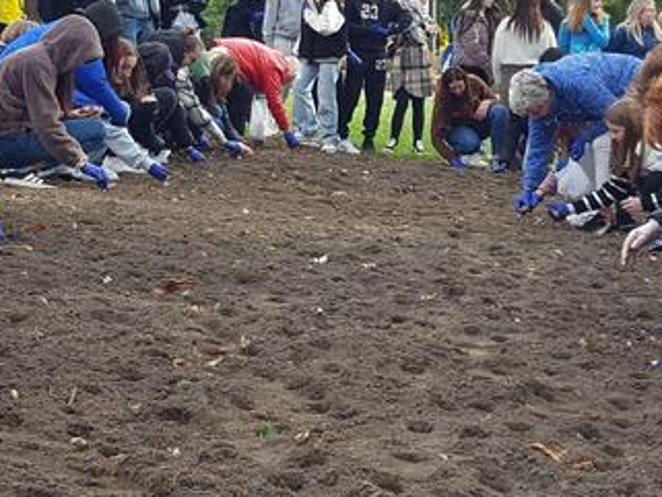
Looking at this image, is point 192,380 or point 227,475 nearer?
point 227,475

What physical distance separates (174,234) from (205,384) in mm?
3283

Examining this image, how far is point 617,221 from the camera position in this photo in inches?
374

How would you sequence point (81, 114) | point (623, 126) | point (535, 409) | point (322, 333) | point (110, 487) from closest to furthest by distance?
1. point (110, 487)
2. point (535, 409)
3. point (322, 333)
4. point (623, 126)
5. point (81, 114)

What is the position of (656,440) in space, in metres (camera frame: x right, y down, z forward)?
(0.97, 0.57, 4.54)

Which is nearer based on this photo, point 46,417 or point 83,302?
point 46,417

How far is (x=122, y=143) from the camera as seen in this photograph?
1115 cm

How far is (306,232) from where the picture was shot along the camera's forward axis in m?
8.91

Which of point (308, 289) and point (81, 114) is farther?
point (81, 114)

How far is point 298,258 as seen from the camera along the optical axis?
7862mm

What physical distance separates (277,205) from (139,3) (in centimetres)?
319

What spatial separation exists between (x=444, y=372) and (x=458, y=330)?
800 mm

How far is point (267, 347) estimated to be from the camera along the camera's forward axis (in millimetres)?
5719

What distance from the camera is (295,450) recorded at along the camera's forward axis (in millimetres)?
4358

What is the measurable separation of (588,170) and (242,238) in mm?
2558

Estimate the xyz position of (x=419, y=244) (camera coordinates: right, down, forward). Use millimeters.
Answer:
(504, -24, 8649)

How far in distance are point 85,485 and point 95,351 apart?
152cm

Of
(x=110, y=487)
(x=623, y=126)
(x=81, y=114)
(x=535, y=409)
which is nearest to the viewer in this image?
(x=110, y=487)

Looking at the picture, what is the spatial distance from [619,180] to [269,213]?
231 centimetres

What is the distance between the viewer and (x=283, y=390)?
201 inches

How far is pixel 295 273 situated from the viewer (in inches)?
291

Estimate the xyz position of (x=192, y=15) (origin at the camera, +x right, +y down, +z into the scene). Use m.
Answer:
(-1.33, -2.24, 14.57)

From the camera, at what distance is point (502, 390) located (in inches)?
203
